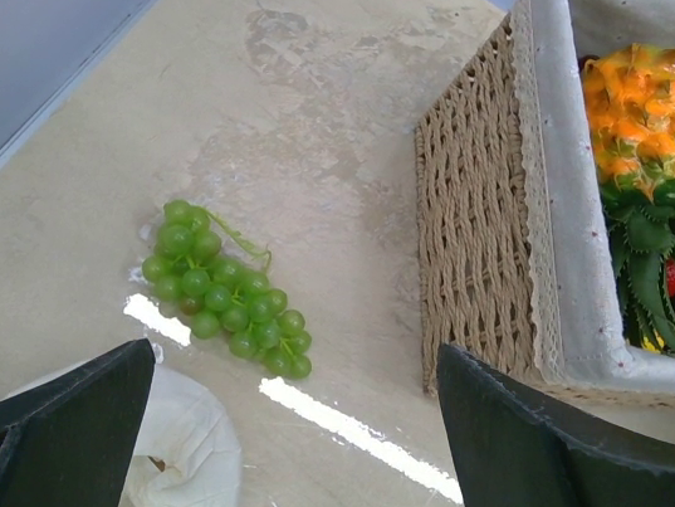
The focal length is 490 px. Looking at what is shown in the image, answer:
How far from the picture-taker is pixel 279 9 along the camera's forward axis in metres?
0.46

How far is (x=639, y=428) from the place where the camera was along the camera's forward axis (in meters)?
0.43

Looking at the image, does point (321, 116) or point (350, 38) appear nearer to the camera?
point (321, 116)

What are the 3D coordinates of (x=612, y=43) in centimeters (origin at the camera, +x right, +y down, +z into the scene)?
(18.7, -14.3, 34.4)

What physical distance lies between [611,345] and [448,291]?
149mm

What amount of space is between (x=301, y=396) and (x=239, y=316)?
7.9 centimetres

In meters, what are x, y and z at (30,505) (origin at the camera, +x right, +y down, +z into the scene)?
(-0.054, 0.044, 0.081)

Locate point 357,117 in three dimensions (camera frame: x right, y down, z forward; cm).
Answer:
(1.8, -12.1, 44.4)

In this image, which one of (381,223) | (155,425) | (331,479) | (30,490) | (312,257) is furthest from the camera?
(381,223)

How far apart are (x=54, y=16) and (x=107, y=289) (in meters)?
0.21

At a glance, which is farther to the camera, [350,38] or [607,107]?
[350,38]

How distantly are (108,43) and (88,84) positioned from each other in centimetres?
4.5

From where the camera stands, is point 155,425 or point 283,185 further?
point 283,185

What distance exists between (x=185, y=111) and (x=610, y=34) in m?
0.31

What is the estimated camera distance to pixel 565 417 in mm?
89

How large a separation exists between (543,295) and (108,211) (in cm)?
29.6

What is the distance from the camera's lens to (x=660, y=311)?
26.5cm

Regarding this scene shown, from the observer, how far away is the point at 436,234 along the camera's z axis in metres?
0.39

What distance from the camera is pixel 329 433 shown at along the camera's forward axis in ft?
1.15

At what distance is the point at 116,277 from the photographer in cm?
34.0

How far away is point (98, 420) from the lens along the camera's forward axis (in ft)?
0.35

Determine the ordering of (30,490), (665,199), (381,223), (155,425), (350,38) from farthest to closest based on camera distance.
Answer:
1. (350,38)
2. (381,223)
3. (665,199)
4. (155,425)
5. (30,490)

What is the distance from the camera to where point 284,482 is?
33.1 cm
